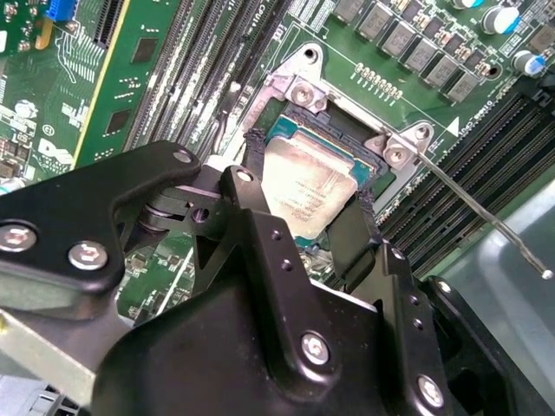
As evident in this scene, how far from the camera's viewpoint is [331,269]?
0.183 metres

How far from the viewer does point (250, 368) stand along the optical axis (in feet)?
0.197

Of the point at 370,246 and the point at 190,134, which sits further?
the point at 190,134

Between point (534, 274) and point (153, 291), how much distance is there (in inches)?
7.59

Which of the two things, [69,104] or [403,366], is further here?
[69,104]

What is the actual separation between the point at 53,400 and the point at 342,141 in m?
0.239

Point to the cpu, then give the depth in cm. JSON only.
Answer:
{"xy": [307, 185], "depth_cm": 14.6}

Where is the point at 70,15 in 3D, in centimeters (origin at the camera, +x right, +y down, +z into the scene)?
(-7.6, -7.1, 12.6)

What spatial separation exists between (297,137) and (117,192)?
0.256ft

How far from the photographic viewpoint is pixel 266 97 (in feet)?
0.452

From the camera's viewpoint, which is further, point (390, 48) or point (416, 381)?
point (390, 48)

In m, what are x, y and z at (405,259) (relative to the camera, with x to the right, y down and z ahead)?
(0.045, 0.018, 0.118)

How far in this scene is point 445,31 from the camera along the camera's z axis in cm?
12.2

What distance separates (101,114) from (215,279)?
0.236 ft

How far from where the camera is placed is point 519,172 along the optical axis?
0.482 ft

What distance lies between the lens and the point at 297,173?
0.143 meters

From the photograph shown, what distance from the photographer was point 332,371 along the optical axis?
0.060m

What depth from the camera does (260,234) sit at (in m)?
0.081
